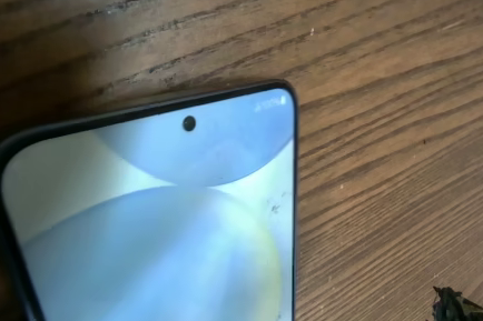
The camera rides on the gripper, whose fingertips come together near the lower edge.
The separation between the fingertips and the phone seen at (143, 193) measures 0.04 meters.
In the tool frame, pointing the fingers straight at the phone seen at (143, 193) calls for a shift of 0.03 meters left and 0.03 meters up.
